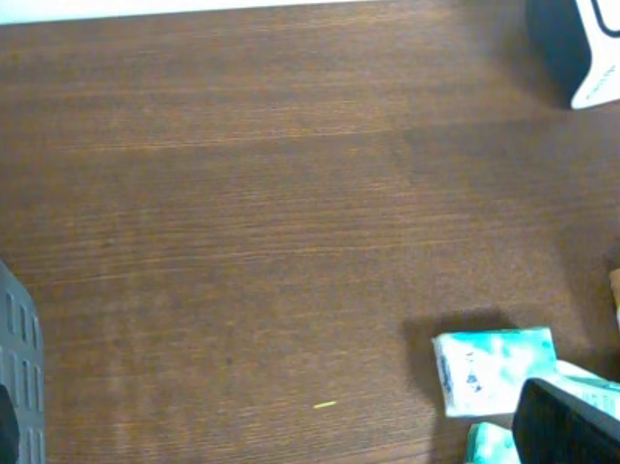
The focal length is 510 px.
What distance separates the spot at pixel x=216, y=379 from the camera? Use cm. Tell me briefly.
Relative to the camera, the spot at pixel x=216, y=379 sits at a depth of 34.9 centimeters.
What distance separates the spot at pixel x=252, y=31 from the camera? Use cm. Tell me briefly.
Relative to the camera, the spot at pixel x=252, y=31 sits at a depth of 47.0 centimeters.
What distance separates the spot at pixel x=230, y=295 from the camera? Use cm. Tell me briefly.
Relative to the camera, the spot at pixel x=230, y=295 sits at a depth of 37.4 centimeters.
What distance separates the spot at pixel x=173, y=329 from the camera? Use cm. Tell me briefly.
Relative to the camera, the spot at pixel x=173, y=329 sits at a depth of 35.9 centimeters.
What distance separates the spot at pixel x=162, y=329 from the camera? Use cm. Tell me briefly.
Relative to the camera, the spot at pixel x=162, y=329 sits at a depth of 35.8 centimeters.
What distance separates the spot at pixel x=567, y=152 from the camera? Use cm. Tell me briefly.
Relative to the camera, the spot at pixel x=567, y=152 sits at a depth of 45.5 centimeters.
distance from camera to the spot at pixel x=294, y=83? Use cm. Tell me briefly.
From the viewpoint of this photo, the spot at pixel x=294, y=83 is 45.3 centimeters away.
